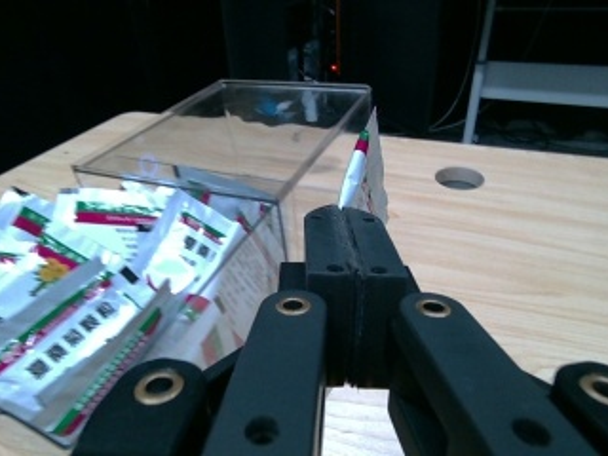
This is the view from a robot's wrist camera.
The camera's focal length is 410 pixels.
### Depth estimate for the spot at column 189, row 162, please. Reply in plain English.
The depth is 37.6 centimetres.

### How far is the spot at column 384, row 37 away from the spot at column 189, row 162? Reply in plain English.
Just about 144.6 centimetres.

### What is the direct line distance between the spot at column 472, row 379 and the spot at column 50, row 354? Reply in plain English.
Around 18.9 centimetres, point to point.

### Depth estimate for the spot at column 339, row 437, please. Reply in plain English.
Depth: 22.5 centimetres.

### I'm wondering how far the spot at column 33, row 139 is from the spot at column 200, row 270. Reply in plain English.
Straight line: 117.9 centimetres.

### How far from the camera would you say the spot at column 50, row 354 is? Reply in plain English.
Around 18.2 centimetres.

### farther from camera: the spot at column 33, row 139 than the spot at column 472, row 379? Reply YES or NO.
YES.

